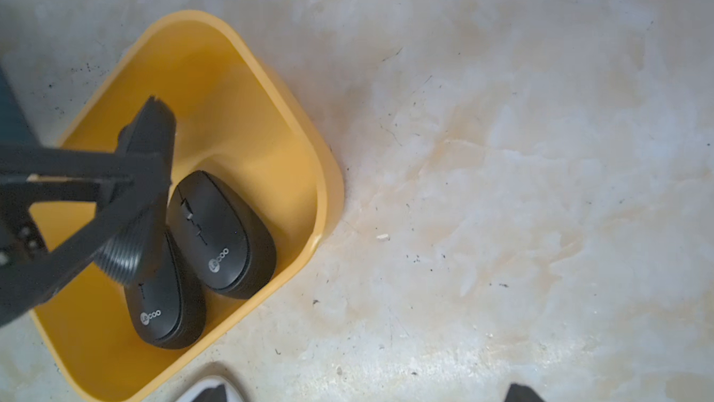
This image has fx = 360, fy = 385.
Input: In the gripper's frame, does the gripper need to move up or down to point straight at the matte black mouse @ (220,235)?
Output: down
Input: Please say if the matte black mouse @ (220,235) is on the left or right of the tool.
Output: left
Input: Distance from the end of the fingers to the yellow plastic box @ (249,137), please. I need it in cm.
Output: 21.3 cm
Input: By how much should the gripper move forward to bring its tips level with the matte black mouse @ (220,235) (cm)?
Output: 14.4 cm
